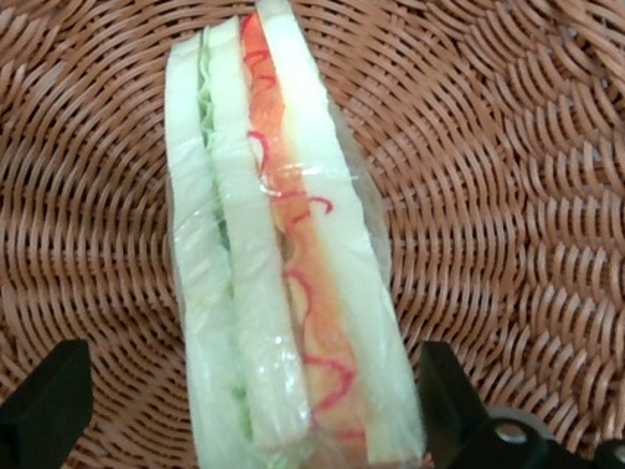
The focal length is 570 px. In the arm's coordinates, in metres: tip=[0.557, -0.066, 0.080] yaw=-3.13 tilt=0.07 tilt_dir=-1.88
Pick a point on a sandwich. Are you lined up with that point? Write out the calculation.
Sandwich: at (276, 280)
Where the gripper would land: (259, 352)
Gap right in the picture ~ 0.006 m
Gap up in the picture ~ 0.030 m
Picture right, in the arm's axes = (cos(yaw), sin(yaw)) = (cos(-3.13), sin(-3.13)) = (-1.000, -0.012)
Picture up, in the arm's axes = (-sin(yaw), cos(yaw)) = (0.012, -1.000)
Move = gap right * picture right + gap up * picture up = 0.006 * (-1.000, -0.012) + 0.030 * (0.012, -1.000) = (-0.006, -0.030) m
Target = tip + move = (0.557, -0.066) + (-0.006, -0.030) = (0.551, -0.096) m
Distance to move = sqrt((-0.006)**2 + (-0.030)**2) = 0.031 m
Lined up (within 0.02 m)? 0.031 >= 0.02, so no
